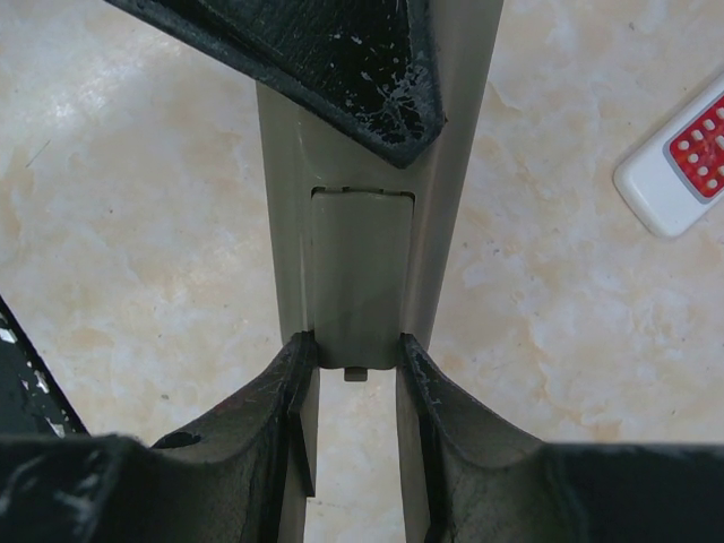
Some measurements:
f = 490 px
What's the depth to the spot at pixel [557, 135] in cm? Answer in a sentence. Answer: In this image, the depth of the spot at pixel [557, 135] is roughly 28.9 cm.
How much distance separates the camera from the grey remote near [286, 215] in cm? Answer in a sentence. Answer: The distance from the camera to the grey remote near [286, 215] is 12.2 cm.
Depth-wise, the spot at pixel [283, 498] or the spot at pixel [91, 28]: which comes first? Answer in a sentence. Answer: Between the spot at pixel [283, 498] and the spot at pixel [91, 28], the one more in the foreground is the spot at pixel [283, 498].
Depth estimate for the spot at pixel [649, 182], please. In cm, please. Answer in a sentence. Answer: The distance from the camera to the spot at pixel [649, 182] comes out to 28.0 cm.
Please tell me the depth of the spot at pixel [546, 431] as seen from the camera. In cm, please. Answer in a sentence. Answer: The distance between the lens and the spot at pixel [546, 431] is 30.6 cm.
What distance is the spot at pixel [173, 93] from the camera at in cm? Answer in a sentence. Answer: Looking through the camera, the spot at pixel [173, 93] is about 27.3 cm away.
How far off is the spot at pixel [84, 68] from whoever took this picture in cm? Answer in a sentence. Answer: The camera sees the spot at pixel [84, 68] at a depth of 26.9 cm.
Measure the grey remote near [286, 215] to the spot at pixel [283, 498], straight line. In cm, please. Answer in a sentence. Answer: The vector from the grey remote near [286, 215] to the spot at pixel [283, 498] has a length of 6.9 cm.
